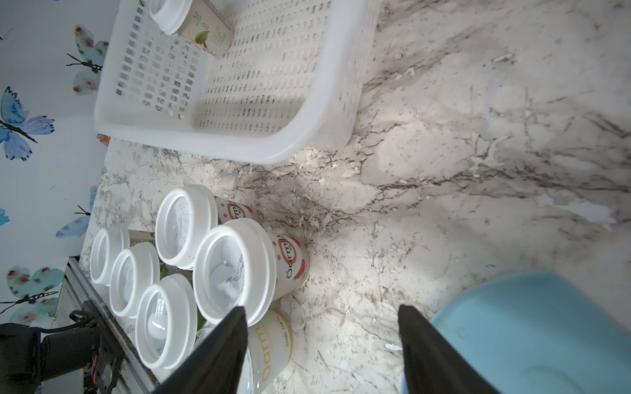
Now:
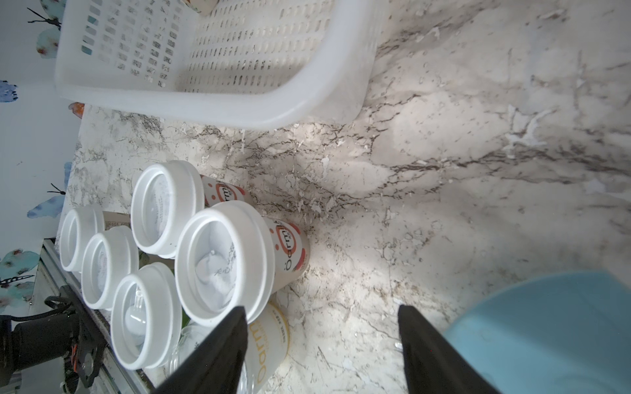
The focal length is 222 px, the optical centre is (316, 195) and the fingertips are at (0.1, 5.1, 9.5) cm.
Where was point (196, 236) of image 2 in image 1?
[211, 249]
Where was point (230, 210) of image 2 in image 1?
[239, 226]
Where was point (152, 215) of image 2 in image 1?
[173, 232]
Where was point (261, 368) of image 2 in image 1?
[265, 368]
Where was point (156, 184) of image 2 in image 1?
[177, 205]
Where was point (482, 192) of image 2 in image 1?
[454, 206]
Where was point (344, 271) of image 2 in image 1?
[340, 280]
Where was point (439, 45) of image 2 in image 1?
[414, 83]
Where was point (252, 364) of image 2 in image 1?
[258, 363]
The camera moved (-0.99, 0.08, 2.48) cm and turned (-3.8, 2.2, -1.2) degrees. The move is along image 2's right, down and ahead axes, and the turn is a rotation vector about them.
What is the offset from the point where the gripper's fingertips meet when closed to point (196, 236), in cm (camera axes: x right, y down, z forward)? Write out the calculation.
Same point in image 1: (211, 249)
Lens distortion: small
Without the rotation = (211, 249) rotated by (3.8, -2.2, 1.2) degrees = (201, 232)
Shift in x = 201 − 196 = 5 px, too small to triangulate
Depth by eye ≈ 14.3 cm
Right of the camera ≈ -7.8 cm
Down from the camera ≈ 2.5 cm
From the fingertips = (right, down, depth) − fingertips = (-7.8, 2.5, 14.3) − (0.1, 5.1, 9.5) = (-7.9, -2.6, 4.8) cm
Is that point where the fingertips would close? no
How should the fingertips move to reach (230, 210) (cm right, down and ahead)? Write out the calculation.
Same point in image 1: (239, 226)
Lens distortion: small
Without the rotation = (239, 226) rotated by (3.8, -2.2, 1.2) degrees = (229, 210)
Shift in x = 229 − 230 = -1 px, too small to triangulate
Depth by eye ≈ 12.9 cm
Right of the camera = (x − centre x) × depth / focal length = (230 − 316) × 12.9 / 222 = -5.0 cm
Down from the camera = (y − centre y) × depth / focal length = (210 − 195) × 12.9 / 222 = 0.9 cm
From the fingertips = (right, down, depth) − fingertips = (-5.0, 0.9, 12.9) − (0.1, 5.1, 9.5) = (-5.1, -4.2, 3.4) cm
Is that point where the fingertips would close? no
